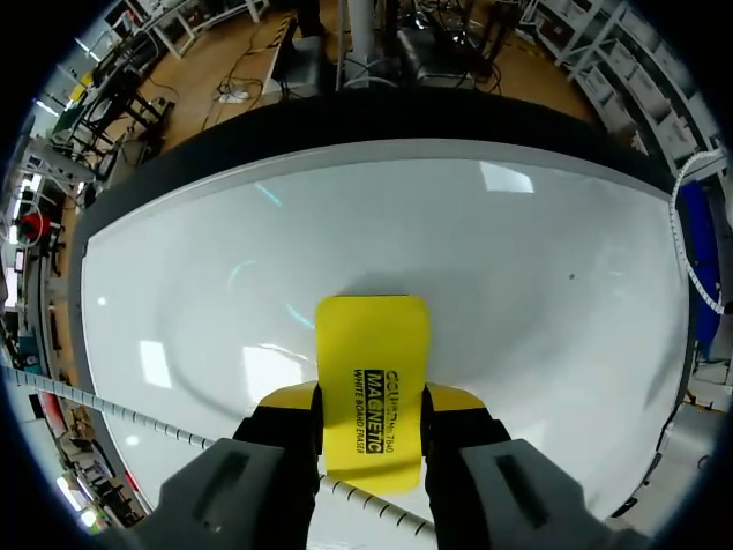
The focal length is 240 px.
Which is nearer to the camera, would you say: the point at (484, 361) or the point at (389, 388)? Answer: The point at (389, 388).
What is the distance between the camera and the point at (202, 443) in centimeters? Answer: 12.3 cm.
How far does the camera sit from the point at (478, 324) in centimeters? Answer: 12.4 cm.
